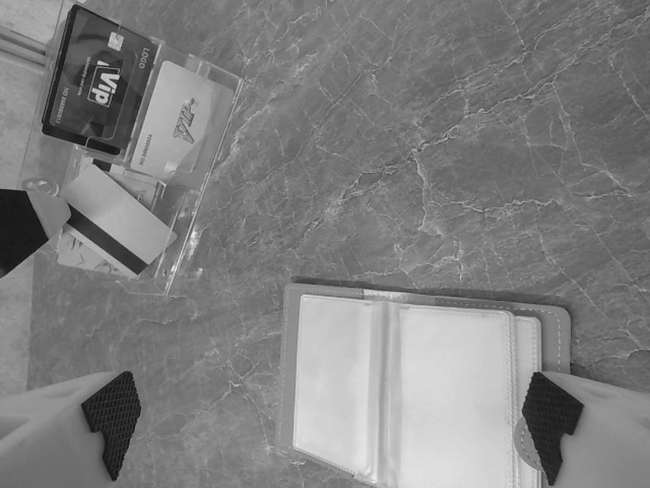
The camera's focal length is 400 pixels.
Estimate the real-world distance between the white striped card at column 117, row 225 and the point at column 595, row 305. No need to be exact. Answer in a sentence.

From the white striped card at column 117, row 225 to the point at column 595, row 305 it is 33cm.

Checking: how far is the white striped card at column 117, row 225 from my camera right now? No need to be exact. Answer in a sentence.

Seen from the camera, the white striped card at column 117, row 225 lies at a depth of 32cm.

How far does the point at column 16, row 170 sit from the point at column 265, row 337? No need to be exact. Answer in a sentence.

A string stretched from the point at column 265, row 337 to the point at column 16, row 170 would measure 60cm.

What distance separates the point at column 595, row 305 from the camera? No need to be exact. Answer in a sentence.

From the look of it, the point at column 595, row 305 is 16cm from the camera.

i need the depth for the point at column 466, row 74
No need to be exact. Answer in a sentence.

The estimated depth of the point at column 466, row 74 from the camera is 20cm.

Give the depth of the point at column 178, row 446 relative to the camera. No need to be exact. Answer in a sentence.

The z-distance from the camera to the point at column 178, row 446 is 33cm.

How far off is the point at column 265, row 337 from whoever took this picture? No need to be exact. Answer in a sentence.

Looking through the camera, the point at column 265, row 337 is about 27cm away.

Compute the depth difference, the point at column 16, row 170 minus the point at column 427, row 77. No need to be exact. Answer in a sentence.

The extra depth of the point at column 16, row 170 over the point at column 427, row 77 is 41cm.

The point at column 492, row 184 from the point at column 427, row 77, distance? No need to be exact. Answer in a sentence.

The straight-line distance between the point at column 492, row 184 and the point at column 427, row 77 is 7cm.

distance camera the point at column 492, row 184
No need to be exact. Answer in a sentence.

The estimated depth of the point at column 492, row 184 from the camera is 19cm.

